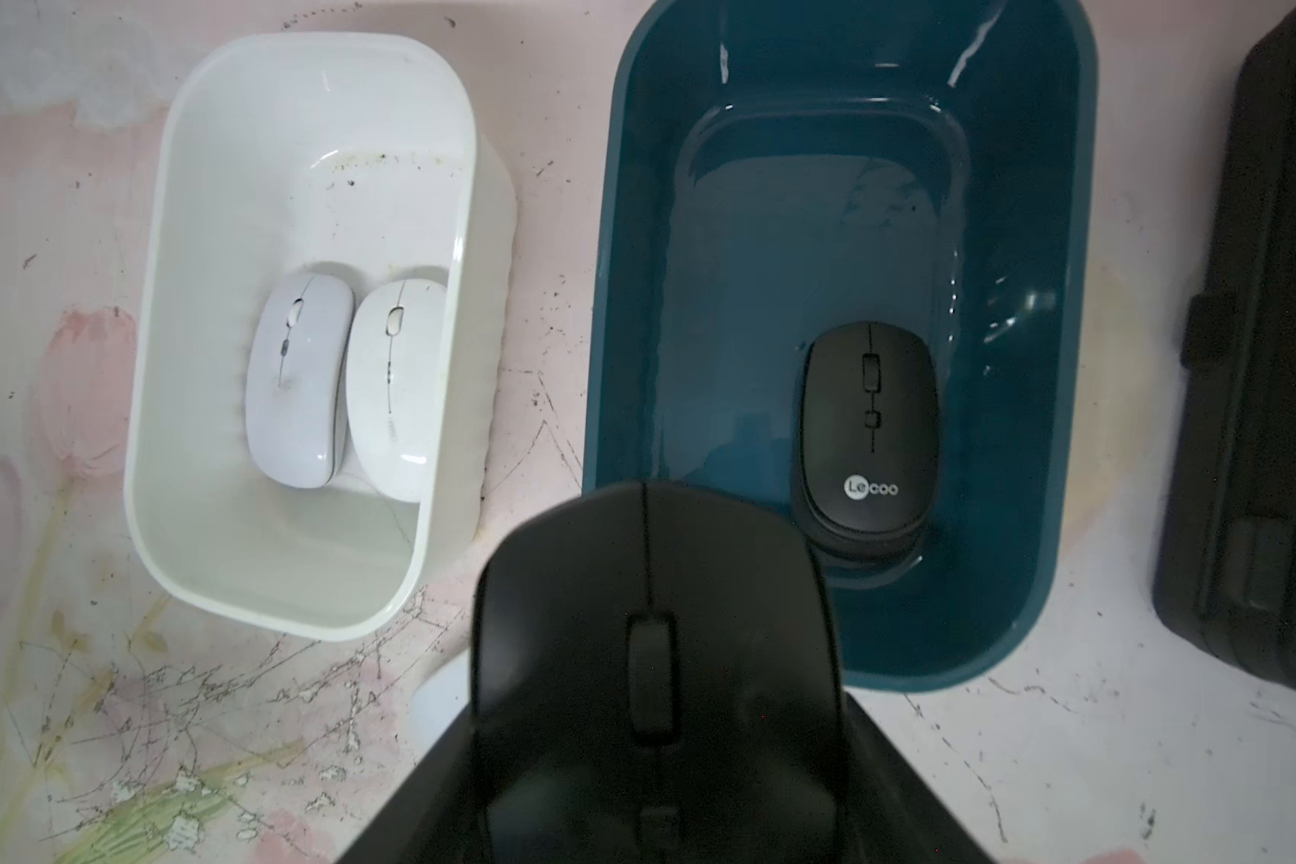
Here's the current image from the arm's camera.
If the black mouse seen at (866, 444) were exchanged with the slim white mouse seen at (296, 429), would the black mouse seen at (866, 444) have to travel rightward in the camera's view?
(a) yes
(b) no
b
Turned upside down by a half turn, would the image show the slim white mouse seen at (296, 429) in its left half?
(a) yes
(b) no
b
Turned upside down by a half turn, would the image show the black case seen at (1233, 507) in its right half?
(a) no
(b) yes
a
